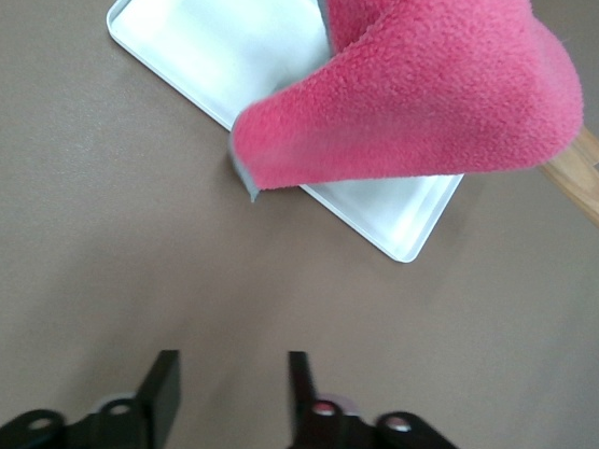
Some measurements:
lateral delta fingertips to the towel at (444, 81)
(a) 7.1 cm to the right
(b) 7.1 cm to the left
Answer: a
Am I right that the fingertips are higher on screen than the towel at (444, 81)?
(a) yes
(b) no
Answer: b
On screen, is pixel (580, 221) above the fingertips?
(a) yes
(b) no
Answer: a
